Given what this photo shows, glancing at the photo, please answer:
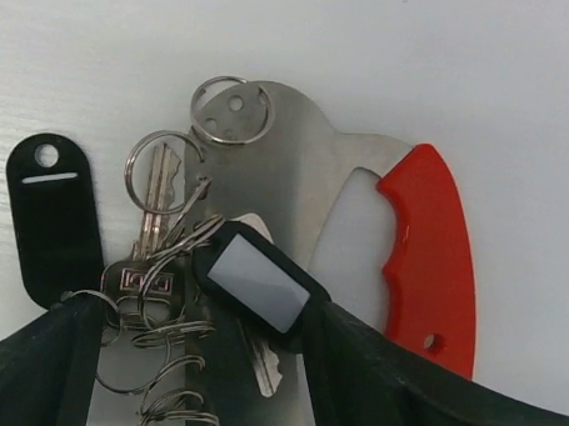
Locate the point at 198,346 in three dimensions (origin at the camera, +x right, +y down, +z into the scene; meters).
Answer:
(-0.024, 0.037, 0.147)

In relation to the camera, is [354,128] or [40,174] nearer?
[40,174]

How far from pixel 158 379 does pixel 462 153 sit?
11.1 centimetres

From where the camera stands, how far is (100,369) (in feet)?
0.473

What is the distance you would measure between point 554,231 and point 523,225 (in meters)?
0.011

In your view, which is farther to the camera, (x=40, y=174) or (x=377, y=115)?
(x=377, y=115)

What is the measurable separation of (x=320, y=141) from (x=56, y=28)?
0.078 metres

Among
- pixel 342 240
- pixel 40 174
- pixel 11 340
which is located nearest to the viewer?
pixel 11 340

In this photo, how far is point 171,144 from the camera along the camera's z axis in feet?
0.485

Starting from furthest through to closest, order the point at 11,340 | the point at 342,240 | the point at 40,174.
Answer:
the point at 342,240 > the point at 40,174 > the point at 11,340

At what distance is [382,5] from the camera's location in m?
0.163

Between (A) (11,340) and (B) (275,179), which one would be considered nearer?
(A) (11,340)

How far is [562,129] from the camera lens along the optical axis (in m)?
0.180

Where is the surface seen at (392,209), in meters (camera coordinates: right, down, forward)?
(0.031, -0.001, 0.166)

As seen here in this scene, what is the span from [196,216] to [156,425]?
0.201ft

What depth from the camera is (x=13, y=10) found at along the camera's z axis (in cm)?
13.5

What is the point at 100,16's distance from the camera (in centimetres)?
14.1

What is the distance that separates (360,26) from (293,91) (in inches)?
1.12

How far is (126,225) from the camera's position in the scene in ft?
0.477

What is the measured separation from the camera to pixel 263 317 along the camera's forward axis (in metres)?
0.143

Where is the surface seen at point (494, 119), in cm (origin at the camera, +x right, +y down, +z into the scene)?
(6.2, -2.8, 17.4)

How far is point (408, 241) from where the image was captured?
0.161m

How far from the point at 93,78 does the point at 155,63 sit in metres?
0.017
